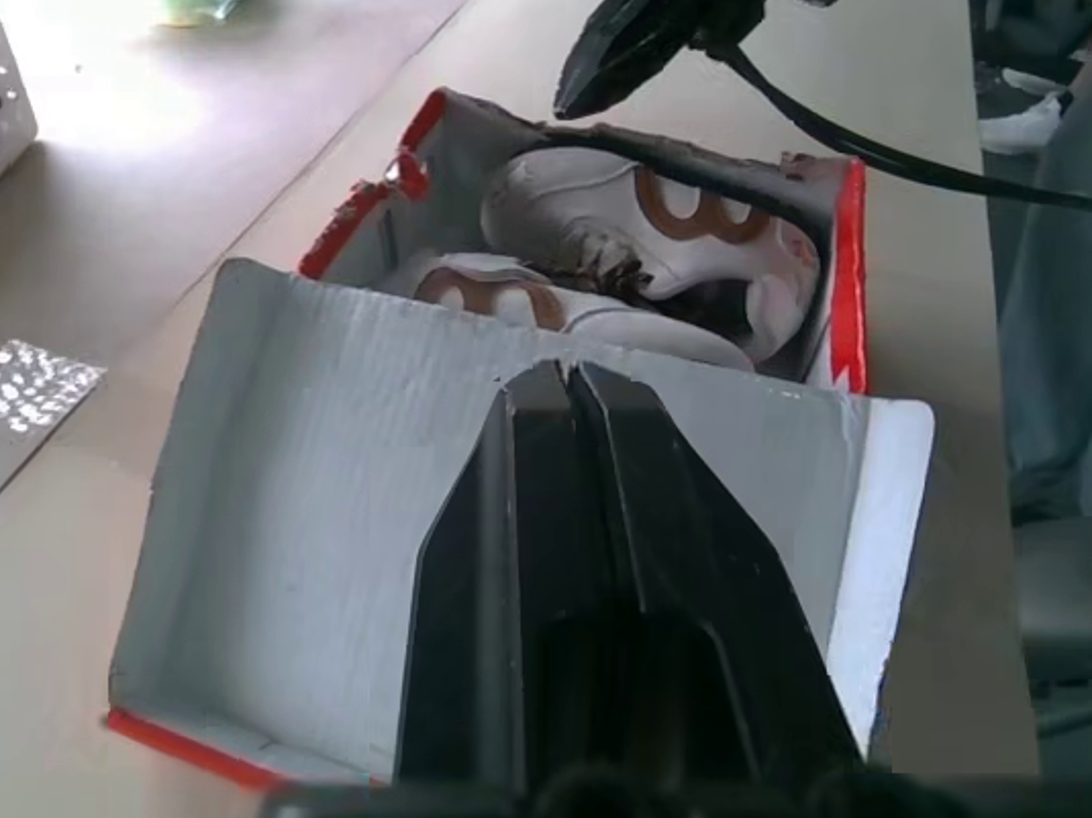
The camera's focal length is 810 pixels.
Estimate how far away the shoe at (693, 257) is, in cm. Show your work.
Real size ~ 14.4 cm
Endpoints: (500, 174), (807, 307)
Apparent size = sqrt((807 - 500)**2 + (307 - 174)**2) = 335 px
Depth = focal length * real size / apparent size = 810 * 14.4 / 335 = 34.8 cm
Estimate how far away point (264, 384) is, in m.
0.258
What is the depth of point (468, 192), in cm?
38.9
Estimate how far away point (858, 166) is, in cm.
32.1
